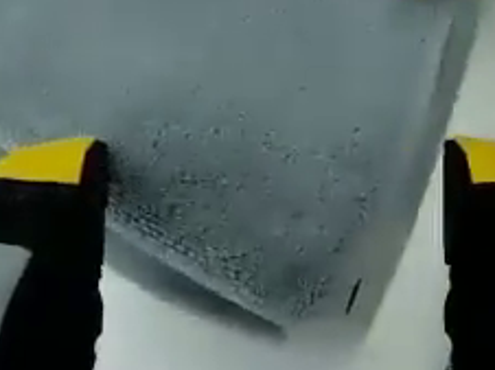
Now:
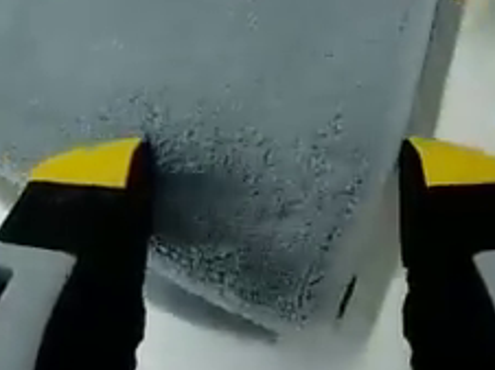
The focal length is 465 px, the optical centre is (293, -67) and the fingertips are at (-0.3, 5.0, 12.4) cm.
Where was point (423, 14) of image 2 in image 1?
[438, 39]
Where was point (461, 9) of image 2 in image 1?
[472, 36]
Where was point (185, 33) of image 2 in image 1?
[203, 39]
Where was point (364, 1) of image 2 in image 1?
[385, 22]
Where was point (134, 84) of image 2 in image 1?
[152, 83]
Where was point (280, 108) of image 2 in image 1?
[302, 116]
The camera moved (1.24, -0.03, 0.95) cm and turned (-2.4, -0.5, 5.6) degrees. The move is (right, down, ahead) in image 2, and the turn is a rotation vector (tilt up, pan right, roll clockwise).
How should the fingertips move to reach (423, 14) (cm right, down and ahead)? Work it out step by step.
In image 1: (438, 39)
Lens distortion: too large to triangulate
Depth by eye ≈ 14.6 cm
Right of the camera ≈ 4.3 cm
Down from the camera ≈ 2.6 cm
Offset = (right, down, depth) − fingertips = (4.3, 2.6, 14.6) − (-0.3, 5.0, 12.4) = (4.6, -2.4, 2.2) cm
Between the fingers? no
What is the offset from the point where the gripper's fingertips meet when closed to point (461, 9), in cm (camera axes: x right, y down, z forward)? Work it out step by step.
In image 1: (472, 36)
Lens distortion: too large to triangulate
Depth by eye ≈ 16.8 cm
Right of the camera ≈ 6.4 cm
Down from the camera ≈ 2.9 cm
Offset = (right, down, depth) − fingertips = (6.4, 2.9, 16.8) − (-0.3, 5.0, 12.4) = (6.7, -2.1, 4.4) cm
Between the fingers? no
